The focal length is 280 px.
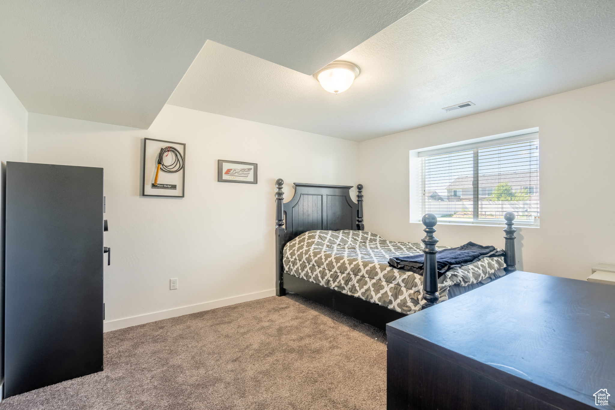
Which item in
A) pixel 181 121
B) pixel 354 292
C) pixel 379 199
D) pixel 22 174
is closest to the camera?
pixel 22 174

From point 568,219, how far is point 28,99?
14.7 ft

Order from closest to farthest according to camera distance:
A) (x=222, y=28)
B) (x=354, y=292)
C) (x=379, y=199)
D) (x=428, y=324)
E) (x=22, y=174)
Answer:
(x=428, y=324) → (x=222, y=28) → (x=22, y=174) → (x=354, y=292) → (x=379, y=199)

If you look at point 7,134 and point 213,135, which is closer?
point 7,134

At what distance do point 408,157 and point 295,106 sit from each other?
1.79 m

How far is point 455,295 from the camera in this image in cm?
206

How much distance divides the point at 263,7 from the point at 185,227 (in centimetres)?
243

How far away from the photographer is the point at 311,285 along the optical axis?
302cm

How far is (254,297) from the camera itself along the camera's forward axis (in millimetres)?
3453

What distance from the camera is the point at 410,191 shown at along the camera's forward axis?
385cm

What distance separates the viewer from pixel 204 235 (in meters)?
3.12

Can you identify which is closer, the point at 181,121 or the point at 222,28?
the point at 222,28

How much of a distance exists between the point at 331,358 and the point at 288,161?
245 cm

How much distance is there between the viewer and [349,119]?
3.41 meters

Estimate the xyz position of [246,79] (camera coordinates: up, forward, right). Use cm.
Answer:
(104, 235, -50)

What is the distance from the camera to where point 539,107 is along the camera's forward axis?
2.77 metres

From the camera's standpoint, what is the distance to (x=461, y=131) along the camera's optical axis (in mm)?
3350

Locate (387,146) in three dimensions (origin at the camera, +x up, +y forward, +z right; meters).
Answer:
(0.85, 4.15, 1.16)

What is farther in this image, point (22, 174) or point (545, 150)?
point (545, 150)

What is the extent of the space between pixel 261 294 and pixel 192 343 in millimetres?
1237

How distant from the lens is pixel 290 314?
9.63 feet

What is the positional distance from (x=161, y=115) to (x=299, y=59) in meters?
2.00

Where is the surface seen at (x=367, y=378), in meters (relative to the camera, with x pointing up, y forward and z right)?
(-1.11, 1.82, 0.39)
